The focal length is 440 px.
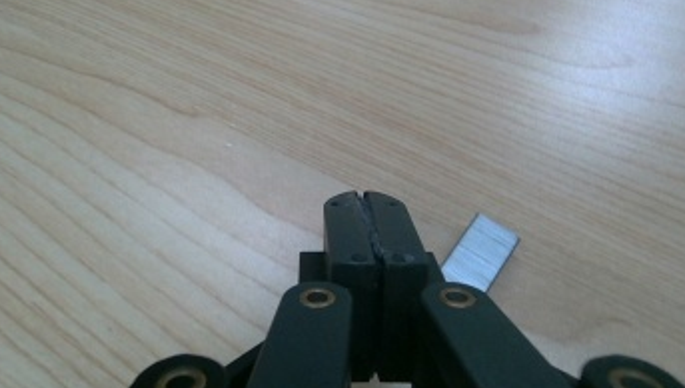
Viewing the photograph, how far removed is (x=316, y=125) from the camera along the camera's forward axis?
14.3 centimetres

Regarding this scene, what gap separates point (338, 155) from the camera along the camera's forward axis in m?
0.137

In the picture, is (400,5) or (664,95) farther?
(400,5)

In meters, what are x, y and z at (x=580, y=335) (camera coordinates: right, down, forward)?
(0.059, 0.035, 0.109)

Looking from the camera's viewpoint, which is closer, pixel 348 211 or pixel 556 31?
pixel 348 211

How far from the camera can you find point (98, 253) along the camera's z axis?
0.119 metres

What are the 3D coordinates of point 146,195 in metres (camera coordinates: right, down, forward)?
(-0.059, 0.000, 0.129)

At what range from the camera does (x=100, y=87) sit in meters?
0.151

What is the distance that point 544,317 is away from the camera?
11.1 cm

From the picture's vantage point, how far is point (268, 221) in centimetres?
12.5

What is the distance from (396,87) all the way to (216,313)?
3.70 inches

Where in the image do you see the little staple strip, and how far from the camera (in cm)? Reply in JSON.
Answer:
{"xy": [482, 255], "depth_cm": 11.2}

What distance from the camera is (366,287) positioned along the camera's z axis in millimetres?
78

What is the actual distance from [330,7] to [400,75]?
44 millimetres

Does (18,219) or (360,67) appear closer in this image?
(18,219)

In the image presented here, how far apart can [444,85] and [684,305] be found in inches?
3.66

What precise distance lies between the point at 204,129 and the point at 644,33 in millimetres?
162

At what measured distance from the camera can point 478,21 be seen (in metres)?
0.168
